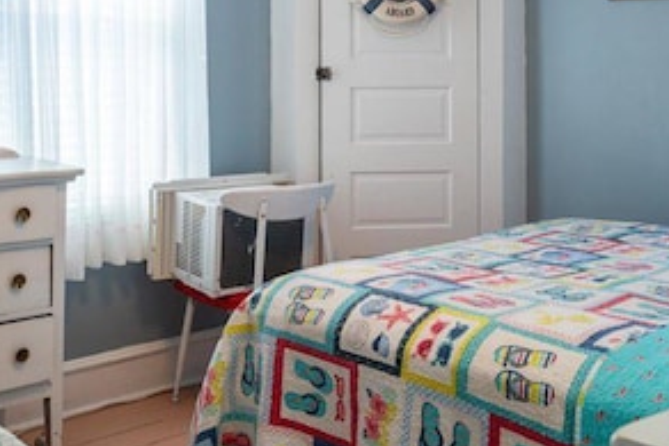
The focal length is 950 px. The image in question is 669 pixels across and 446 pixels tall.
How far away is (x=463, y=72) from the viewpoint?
404 centimetres

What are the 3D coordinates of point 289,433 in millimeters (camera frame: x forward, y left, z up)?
(2215, 103, -473)

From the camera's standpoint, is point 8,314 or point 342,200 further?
point 342,200

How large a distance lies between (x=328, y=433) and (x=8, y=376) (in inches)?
44.7

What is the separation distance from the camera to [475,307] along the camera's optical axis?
6.70 ft

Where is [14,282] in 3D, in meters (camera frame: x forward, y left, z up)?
(2.75, 0.93, -0.17)

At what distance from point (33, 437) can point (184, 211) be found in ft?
3.05

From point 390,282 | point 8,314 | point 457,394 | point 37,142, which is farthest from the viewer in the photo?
point 37,142

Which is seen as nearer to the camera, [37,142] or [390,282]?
[390,282]

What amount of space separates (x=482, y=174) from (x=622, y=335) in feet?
7.60

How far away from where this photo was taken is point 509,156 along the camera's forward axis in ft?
13.5

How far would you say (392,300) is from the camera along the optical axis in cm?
213

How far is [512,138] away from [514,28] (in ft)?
1.58

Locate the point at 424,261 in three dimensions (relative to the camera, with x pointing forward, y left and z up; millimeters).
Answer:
(2481, -232, -97)

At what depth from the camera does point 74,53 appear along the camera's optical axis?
132 inches

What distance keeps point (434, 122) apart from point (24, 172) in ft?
6.31

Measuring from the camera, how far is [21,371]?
282cm

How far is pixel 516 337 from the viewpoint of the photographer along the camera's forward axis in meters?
1.87

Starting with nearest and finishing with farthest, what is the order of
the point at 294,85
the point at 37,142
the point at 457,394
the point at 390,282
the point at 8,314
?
1. the point at 457,394
2. the point at 390,282
3. the point at 8,314
4. the point at 37,142
5. the point at 294,85

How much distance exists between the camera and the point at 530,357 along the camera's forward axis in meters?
1.79

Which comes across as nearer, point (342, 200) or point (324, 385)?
point (324, 385)

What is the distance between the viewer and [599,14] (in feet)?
12.9

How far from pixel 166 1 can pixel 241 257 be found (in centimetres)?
104
